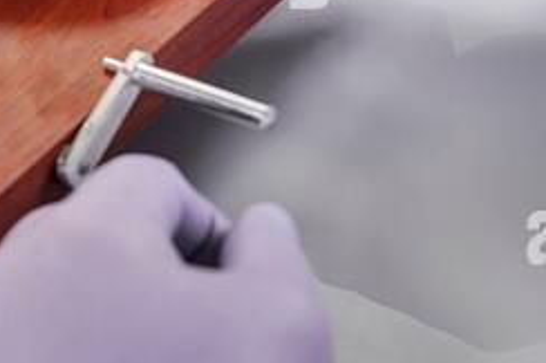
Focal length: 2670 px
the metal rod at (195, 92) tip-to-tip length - 46 millimeters
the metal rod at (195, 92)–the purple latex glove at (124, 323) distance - 82 millimeters
